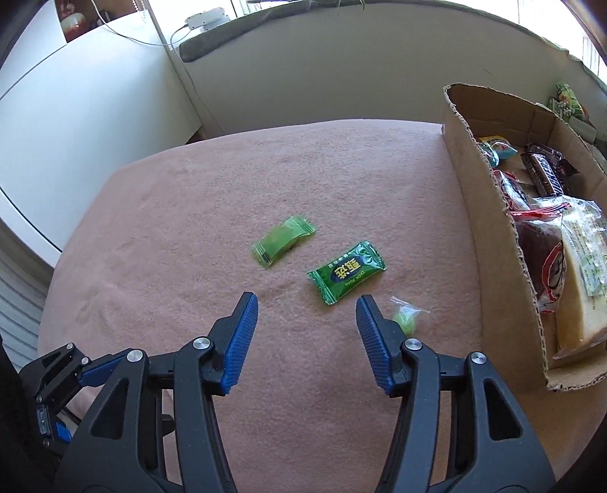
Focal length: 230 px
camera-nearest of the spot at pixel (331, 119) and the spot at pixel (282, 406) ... The spot at pixel (282, 406).
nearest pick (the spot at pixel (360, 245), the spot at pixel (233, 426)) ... The spot at pixel (233, 426).
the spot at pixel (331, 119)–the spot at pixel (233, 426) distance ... 718 mm.
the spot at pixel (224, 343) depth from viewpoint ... 78 mm.
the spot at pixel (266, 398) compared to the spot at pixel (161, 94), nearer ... The spot at pixel (266, 398).
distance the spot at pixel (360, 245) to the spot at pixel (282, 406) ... 114 mm.
